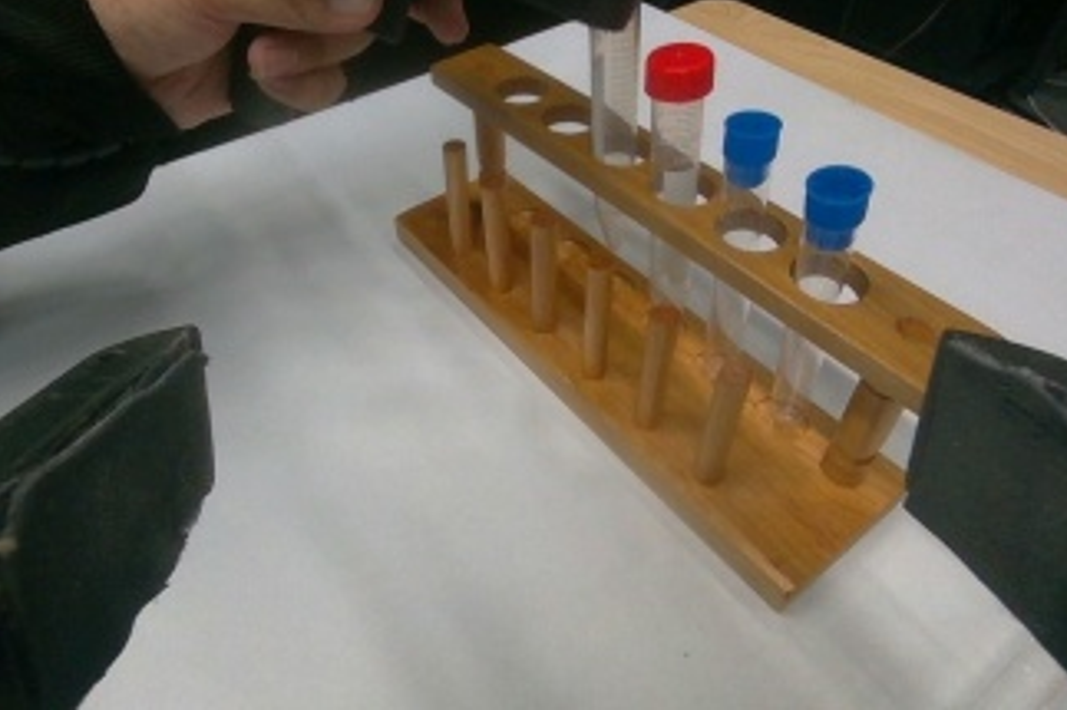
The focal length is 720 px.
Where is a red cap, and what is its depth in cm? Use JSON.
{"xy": [678, 61], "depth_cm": 21.9}
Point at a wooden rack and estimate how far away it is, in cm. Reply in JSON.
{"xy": [781, 490], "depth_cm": 24.5}
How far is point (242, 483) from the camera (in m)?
0.275
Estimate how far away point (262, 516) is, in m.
0.265
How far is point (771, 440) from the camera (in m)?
0.259
